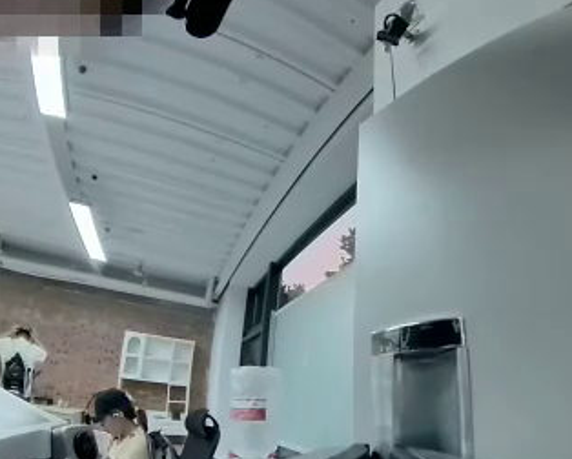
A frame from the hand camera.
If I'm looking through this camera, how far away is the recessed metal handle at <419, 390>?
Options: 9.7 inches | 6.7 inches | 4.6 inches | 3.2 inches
3.2 inches
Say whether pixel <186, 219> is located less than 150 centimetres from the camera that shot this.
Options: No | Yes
No
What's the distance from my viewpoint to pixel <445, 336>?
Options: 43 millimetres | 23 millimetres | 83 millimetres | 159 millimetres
83 millimetres
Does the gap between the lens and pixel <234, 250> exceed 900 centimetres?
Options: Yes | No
No
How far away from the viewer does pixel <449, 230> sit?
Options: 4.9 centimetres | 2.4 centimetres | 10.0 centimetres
10.0 centimetres
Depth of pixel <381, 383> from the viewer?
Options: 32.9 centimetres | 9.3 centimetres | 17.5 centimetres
9.3 centimetres
